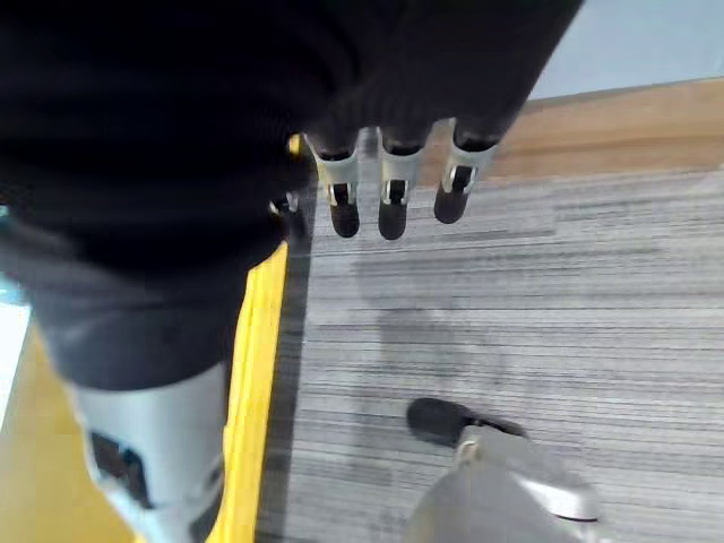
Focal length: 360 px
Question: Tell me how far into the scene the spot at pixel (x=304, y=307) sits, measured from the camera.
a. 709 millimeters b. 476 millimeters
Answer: a. 709 millimeters

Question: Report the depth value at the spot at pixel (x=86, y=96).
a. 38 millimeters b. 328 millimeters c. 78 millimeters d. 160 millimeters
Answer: a. 38 millimeters

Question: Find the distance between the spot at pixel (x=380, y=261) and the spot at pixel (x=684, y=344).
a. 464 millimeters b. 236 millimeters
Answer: a. 464 millimeters

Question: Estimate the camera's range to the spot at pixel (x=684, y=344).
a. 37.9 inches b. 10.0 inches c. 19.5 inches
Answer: c. 19.5 inches

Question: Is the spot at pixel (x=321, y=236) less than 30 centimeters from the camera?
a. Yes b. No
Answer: b. No

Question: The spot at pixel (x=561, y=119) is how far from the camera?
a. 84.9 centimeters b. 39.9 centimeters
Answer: b. 39.9 centimeters

